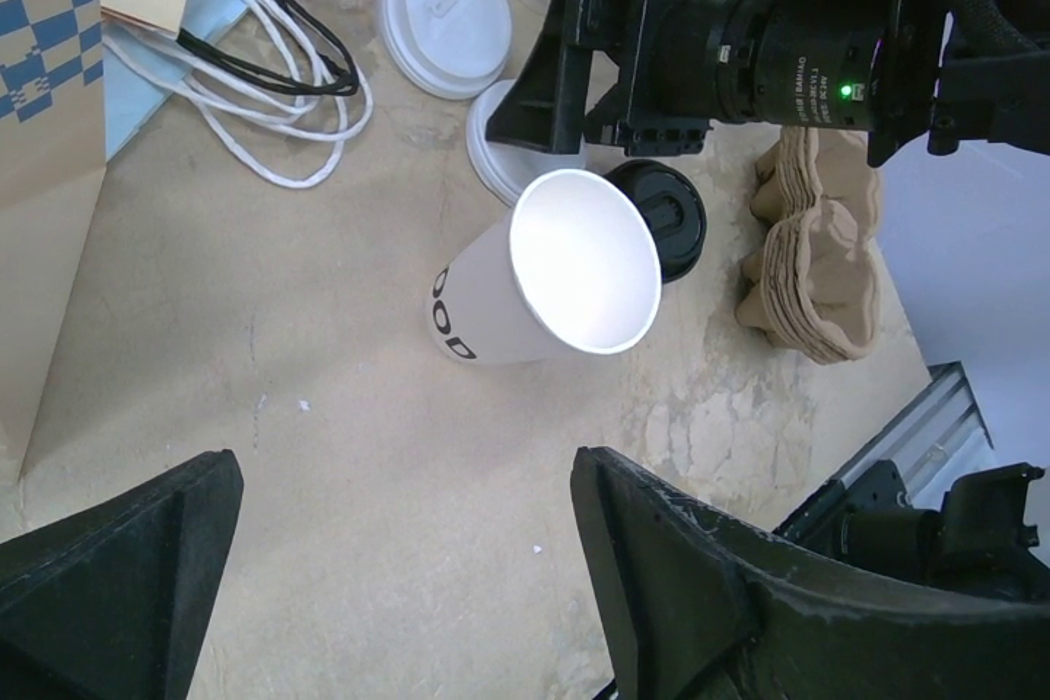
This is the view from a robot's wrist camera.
**Rejecting the object shown lower in the frame, which of the white lid seen at (446, 35) or the brown cup carrier would be chosen?
1: the brown cup carrier 2: the white lid**
2: the white lid

**Suppose a radar at the camera lens pinged once. Would the echo off the white paper cup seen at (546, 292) arrive before the echo off the brown cup carrier?
1: yes 2: no**
1: yes

**After a left-right flip of the image, is the brown cup carrier to the left or right of the white paper cup?
1: left 2: right**
1: left

**If the white lid seen at (446, 35) is towed to the right on screen, is it being pulled toward the brown cup carrier?
1: no 2: yes**
2: yes

**Using a heat-style depth colormap where near is light and far is dark, would the white paper cup or the brown cup carrier be the lighter patch? Pick the brown cup carrier or the white paper cup.
1: the brown cup carrier 2: the white paper cup**
2: the white paper cup

**Panning a tight window horizontally from the white lid seen at (446, 35) toward the black lid seen at (656, 188): is that a pan to the right or left?
1: left 2: right**
2: right

